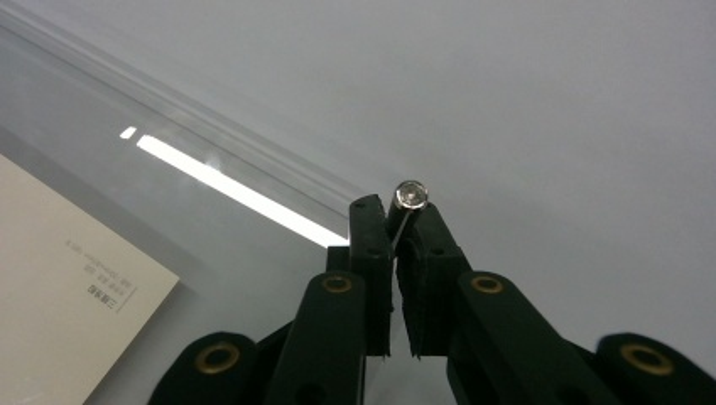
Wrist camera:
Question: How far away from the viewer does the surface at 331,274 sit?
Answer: 7.5 cm

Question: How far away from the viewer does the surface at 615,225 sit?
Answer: 14.9 cm

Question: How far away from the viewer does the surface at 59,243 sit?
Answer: 13.4 cm

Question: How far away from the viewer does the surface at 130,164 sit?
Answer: 14.8 cm

